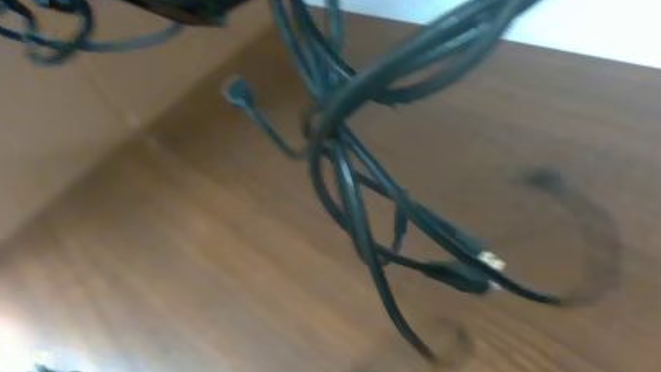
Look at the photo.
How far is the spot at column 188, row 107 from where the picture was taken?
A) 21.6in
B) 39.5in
B)
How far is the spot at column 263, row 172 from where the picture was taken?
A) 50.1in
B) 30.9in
B)
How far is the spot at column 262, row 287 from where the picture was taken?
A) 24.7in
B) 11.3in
A)
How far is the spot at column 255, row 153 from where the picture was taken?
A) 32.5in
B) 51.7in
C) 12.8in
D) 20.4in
A)
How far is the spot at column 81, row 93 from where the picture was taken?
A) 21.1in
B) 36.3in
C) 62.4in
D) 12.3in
B)
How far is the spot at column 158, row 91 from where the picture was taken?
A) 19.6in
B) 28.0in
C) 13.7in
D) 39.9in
D)
